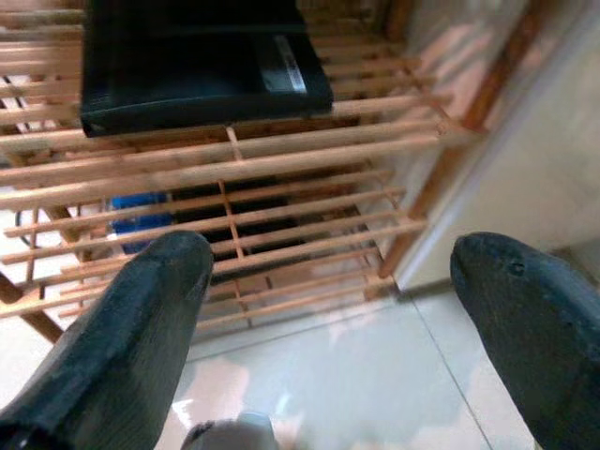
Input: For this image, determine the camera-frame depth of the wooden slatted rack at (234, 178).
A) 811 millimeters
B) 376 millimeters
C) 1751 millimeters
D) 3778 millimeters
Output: B)
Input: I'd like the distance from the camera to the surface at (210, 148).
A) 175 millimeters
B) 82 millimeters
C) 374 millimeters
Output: C)
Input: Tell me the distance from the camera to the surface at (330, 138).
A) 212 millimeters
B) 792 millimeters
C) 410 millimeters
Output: C)
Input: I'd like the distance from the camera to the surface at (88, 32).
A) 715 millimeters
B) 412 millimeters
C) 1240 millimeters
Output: B)
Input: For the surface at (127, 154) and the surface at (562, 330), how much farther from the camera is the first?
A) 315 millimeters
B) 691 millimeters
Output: A)
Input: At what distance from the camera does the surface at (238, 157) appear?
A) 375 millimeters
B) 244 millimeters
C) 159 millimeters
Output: A)
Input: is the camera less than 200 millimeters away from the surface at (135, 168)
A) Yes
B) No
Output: B)
